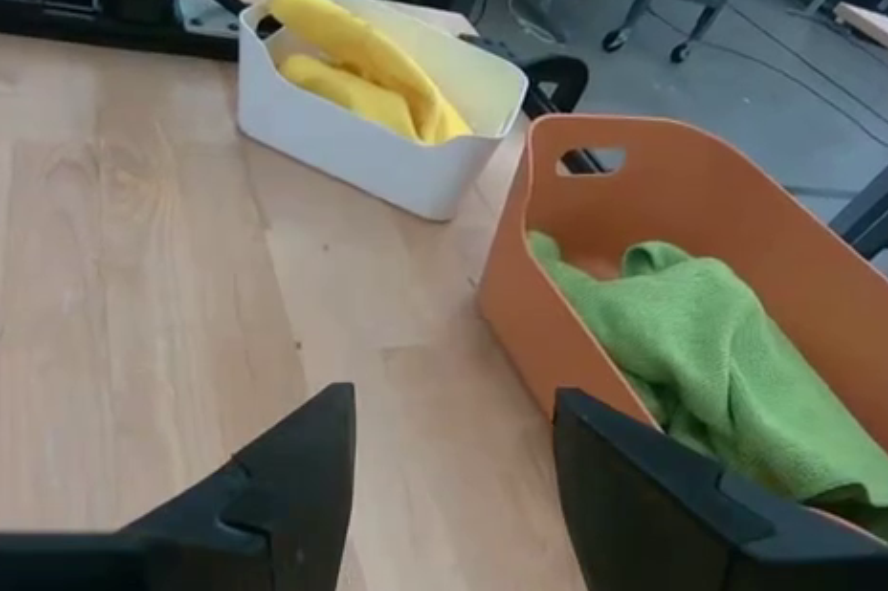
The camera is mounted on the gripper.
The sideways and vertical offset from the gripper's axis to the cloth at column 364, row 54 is 3.6 cm left and 6.4 cm up.
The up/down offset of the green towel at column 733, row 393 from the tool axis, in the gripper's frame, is 8.5 cm down.
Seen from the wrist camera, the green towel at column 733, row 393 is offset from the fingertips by 14.3 cm right.
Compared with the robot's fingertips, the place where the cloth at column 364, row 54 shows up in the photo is higher.
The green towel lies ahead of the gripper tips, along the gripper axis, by 15.5 cm.
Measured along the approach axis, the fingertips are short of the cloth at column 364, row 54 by 36.9 cm.
